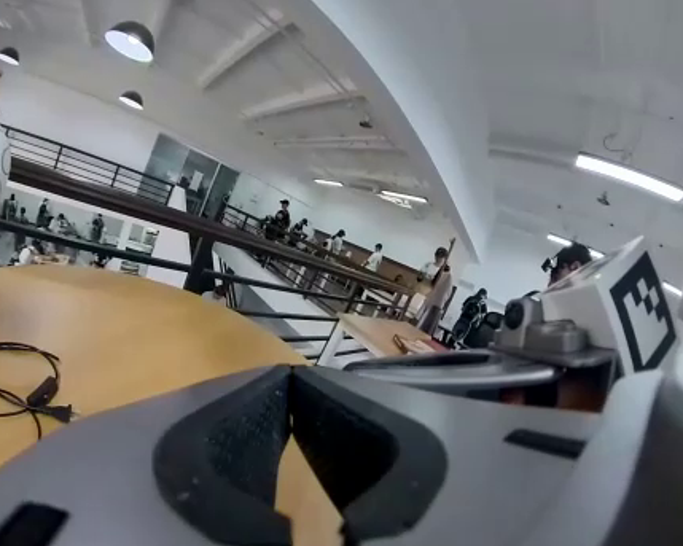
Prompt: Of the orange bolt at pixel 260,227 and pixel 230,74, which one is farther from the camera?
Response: Orange bolt not found

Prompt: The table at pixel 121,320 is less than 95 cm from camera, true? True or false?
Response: True

